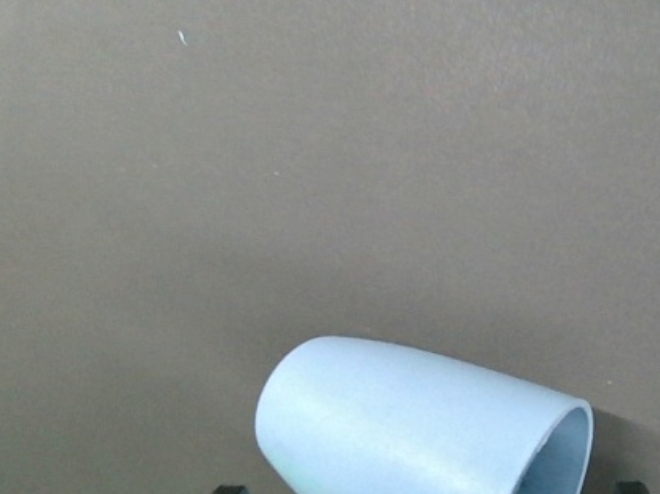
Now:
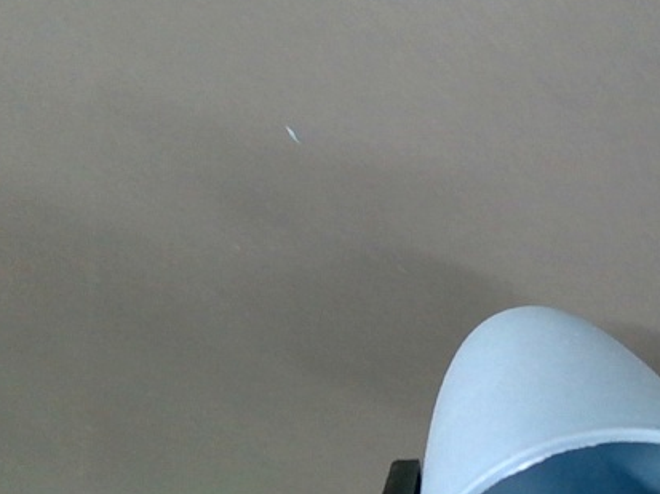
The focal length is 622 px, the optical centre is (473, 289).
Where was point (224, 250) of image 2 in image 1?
[113, 174]
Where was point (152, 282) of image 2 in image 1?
[44, 218]
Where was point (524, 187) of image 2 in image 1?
[405, 66]
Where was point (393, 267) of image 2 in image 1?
[271, 175]
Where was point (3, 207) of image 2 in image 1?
out of view
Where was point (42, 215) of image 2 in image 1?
out of view
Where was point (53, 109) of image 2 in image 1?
out of view
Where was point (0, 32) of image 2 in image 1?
out of view
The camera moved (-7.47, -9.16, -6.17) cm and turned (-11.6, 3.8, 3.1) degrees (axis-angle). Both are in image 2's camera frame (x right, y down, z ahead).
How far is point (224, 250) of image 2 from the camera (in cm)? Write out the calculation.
Match in image 1: (113, 174)
Lens distortion: small
Corrected for the turn = (113, 174) rotated by (11.6, -3.8, -3.1) degrees = (22, 52)
Parallax in x = 22 - 224 = -202 px
Pixels from centre = 22 - 473 = -451 px
Depth = (focal length * move right - pixels from centre * move ahead) / parallax = (622 * (-7.47) - (-451) * (-6.17)) / (-202) = (-4646.34 - 2782.67) / (-202) = -7429.01 / (-202) = 36.8 cm
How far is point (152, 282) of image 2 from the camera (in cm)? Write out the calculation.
Match in image 1: (44, 218)
Lens distortion: small
Corrected for the turn = (44, 218) rotated by (11.6, -3.8, -3.1) degrees = (-48, 106)
Parallax in x = -48 - 152 = -200 px
Pixels from centre = -48 - 473 = -521 px
Depth = (focal length * move right - pixels from centre * move ahead) / parallax = (622 * (-7.47) - (-521) * (-6.17)) / (-200) = (-4646.34 - 3214.57) / (-200) = -7860.91 / (-200) = 39.3 cm
